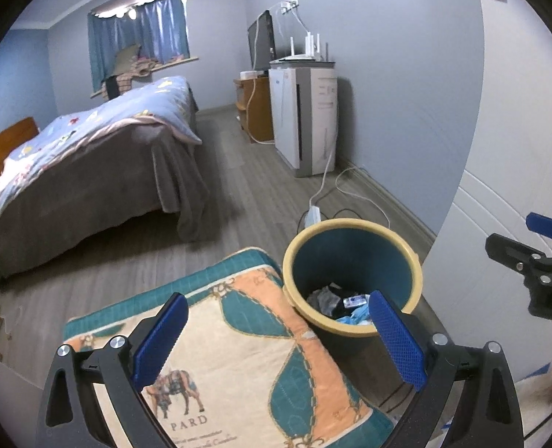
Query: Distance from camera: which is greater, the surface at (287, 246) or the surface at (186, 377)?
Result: the surface at (287, 246)
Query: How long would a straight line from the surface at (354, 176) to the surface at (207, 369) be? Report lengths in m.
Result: 1.053 metres
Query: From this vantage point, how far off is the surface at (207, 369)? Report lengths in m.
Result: 0.280 metres
